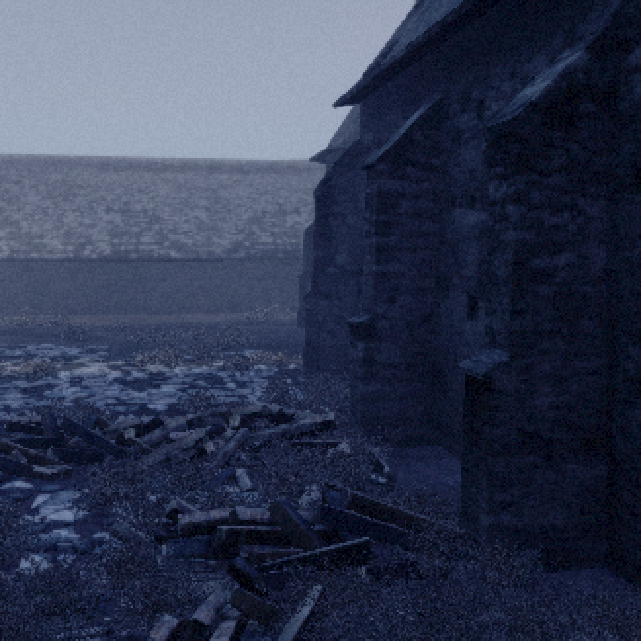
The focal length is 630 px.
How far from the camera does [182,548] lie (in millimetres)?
7112

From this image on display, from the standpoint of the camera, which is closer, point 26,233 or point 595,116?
point 595,116

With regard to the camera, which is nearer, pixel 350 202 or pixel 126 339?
pixel 350 202

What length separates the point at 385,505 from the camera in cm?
777

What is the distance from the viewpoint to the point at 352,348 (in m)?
11.6

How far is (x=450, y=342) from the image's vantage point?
36.7 feet

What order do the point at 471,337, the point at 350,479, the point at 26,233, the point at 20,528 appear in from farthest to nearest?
the point at 26,233
the point at 471,337
the point at 350,479
the point at 20,528

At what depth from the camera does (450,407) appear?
11313mm

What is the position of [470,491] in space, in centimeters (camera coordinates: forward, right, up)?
(764, 166, -189)

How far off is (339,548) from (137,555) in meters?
2.17

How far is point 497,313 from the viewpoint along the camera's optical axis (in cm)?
741

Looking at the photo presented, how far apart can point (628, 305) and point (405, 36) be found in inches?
398

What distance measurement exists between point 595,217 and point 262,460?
591 centimetres

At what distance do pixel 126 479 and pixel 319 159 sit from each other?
20.3 metres

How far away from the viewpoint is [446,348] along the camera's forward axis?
11350 mm

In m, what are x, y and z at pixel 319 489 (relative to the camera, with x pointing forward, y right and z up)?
(9.11, -0.07, -2.29)

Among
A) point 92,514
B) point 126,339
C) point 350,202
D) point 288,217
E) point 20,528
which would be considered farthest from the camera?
point 288,217

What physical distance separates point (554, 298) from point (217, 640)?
4.78 m

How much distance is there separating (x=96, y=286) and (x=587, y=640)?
98.9 feet

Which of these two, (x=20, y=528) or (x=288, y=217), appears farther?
(x=288, y=217)

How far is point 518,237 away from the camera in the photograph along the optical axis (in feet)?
23.0

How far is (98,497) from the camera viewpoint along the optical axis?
8.55m

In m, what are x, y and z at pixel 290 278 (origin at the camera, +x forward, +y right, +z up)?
(34.54, -1.80, 2.49)
